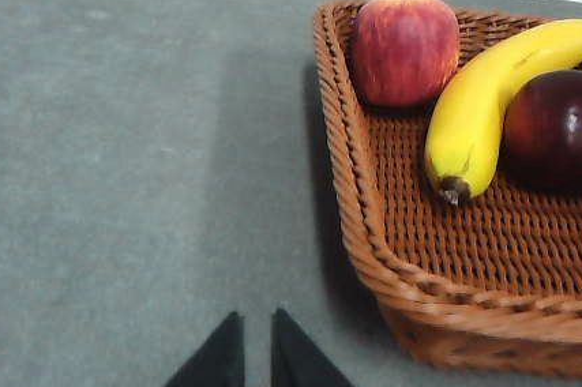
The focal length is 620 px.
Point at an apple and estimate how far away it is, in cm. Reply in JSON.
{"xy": [406, 33], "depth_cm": 36.9}
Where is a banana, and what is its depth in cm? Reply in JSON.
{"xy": [464, 135], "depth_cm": 32.7}
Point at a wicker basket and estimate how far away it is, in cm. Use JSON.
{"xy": [515, 281], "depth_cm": 29.3}
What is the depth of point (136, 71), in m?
0.44
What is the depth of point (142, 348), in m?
0.25
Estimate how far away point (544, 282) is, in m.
0.29
